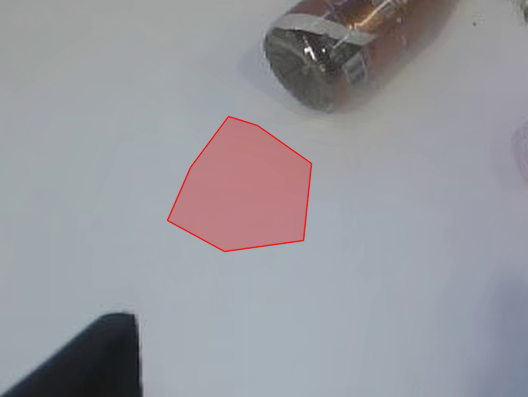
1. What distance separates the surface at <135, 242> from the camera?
427 millimetres
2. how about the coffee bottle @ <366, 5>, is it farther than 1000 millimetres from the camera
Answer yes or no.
no
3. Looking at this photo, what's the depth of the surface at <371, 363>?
375 millimetres
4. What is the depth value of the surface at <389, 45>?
418 millimetres
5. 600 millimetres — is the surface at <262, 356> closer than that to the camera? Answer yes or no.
yes
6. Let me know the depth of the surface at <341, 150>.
432 millimetres
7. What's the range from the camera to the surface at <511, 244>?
389 millimetres
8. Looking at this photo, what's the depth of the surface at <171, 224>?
429 millimetres
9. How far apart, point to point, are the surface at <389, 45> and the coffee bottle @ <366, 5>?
27 millimetres
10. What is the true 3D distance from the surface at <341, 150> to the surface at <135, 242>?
124 millimetres
